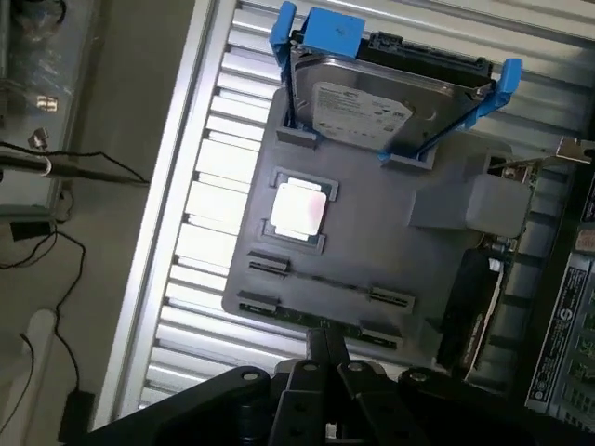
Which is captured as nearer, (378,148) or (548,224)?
(378,148)

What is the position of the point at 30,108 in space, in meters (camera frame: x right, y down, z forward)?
(-0.764, -0.341, 1.036)

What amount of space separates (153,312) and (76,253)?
105.7 centimetres

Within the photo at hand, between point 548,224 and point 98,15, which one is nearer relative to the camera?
point 548,224

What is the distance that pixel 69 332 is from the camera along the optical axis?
1.22m

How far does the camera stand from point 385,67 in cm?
17.5

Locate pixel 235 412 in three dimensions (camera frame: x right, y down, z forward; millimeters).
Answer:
(-16, 48, 94)

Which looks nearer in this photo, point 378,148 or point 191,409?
point 191,409

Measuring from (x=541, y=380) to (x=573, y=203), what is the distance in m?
0.15

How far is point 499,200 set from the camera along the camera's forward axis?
18.5 cm

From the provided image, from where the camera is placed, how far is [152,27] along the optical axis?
3.725 ft

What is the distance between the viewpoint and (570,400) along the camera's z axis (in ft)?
0.96

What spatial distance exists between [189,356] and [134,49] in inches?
44.33

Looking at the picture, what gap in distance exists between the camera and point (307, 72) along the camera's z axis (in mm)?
196

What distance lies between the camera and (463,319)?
0.27 m

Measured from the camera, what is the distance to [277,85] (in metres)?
0.33

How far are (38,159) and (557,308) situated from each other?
0.53 metres
